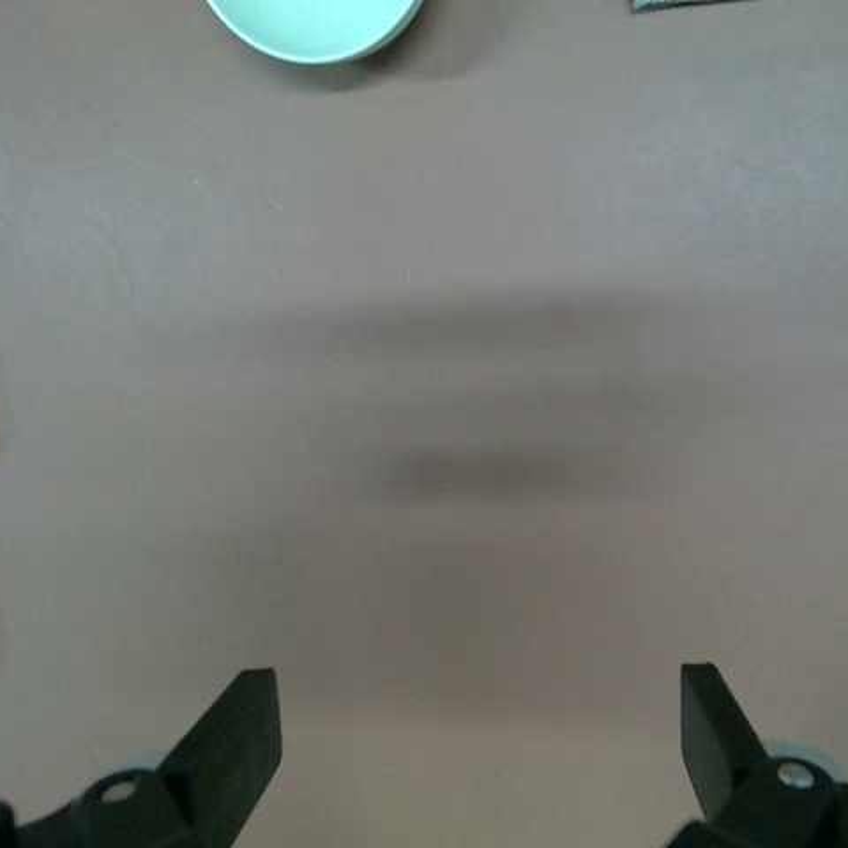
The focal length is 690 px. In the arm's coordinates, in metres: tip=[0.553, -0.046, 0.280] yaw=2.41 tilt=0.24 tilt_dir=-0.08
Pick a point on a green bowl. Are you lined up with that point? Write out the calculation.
Green bowl: at (294, 30)
Where the gripper would land: (589, 408)
Gap right in the picture ≈ -0.165 m
Gap up in the picture ≈ 0.219 m
Picture right, in the arm's axes = (cos(yaw), sin(yaw)) = (cos(2.41), sin(2.41)) = (-0.744, 0.668)
Picture up, in the arm's axes = (-sin(yaw), cos(yaw)) = (-0.668, -0.744)
Move = gap right × picture right + gap up × picture up = -0.165 × (-0.744, 0.668) + 0.219 × (-0.668, -0.744) = (-0.024, -0.273) m
New position = tip + move = (0.553, -0.046) + (-0.024, -0.273) = (0.529, -0.319) m
Distance to move = √((-0.024)² + (-0.273)²) = 0.274 m
Lined up (within 0.02 m)? 0.274 ≥ 0.02, so no
